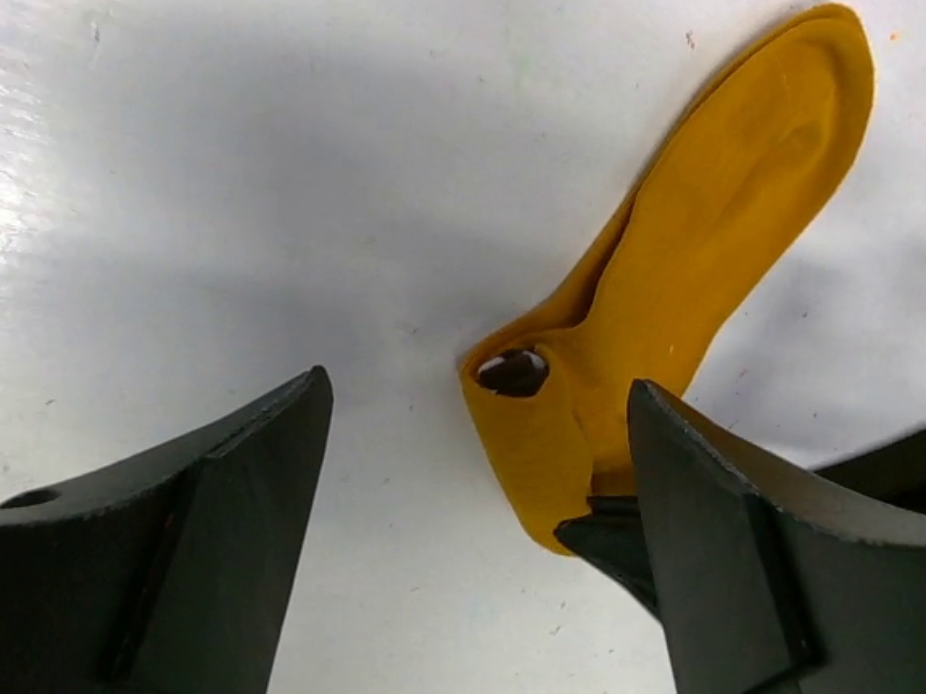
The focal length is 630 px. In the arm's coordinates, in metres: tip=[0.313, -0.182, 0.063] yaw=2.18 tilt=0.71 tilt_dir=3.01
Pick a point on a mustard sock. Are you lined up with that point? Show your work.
Mustard sock: pixel (765, 142)
Where the gripper would land if lowered straight down: (395, 314)
Offset right in the picture ≈ 0.144 m
Offset up in the picture ≈ 0.046 m
Picture right, in the arm's axes = (cos(yaw), sin(yaw)) = (cos(2.18), sin(2.18)) = (-0.572, 0.820)
Picture up, in the arm's axes = (-sin(yaw), cos(yaw)) = (-0.820, -0.572)
Move = offset right * picture right + offset up * picture up = 0.144 * (-0.572, 0.820) + 0.046 * (-0.820, -0.572) = (-0.120, 0.092) m
New position = tip + move = (0.313, -0.182) + (-0.120, 0.092) = (0.193, -0.090) m
Distance to move = sqrt((-0.120)^2 + 0.092^2) = 0.151 m
Lined up (within 0.02 m)? 0.151 >= 0.02, so no
